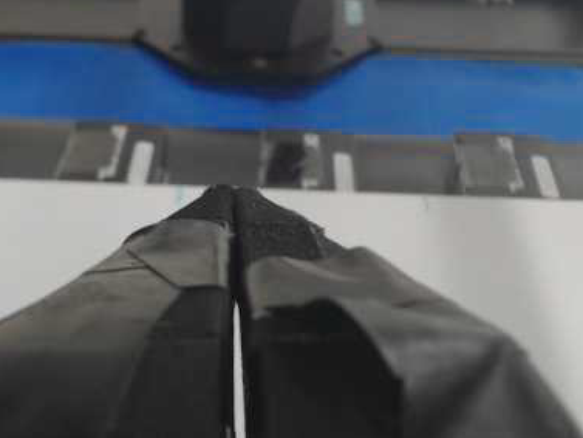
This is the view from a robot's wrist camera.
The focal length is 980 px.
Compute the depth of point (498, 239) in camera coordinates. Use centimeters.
Roughly 37.7 cm from the viewpoint.

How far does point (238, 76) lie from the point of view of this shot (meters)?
That's 0.711 m.

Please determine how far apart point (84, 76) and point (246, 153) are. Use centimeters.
Around 21.3 cm.

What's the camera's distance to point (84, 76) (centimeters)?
The camera is 70.9 cm from point (84, 76).

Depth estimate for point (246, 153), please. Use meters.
Roughly 0.551 m.

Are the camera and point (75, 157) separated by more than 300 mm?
yes

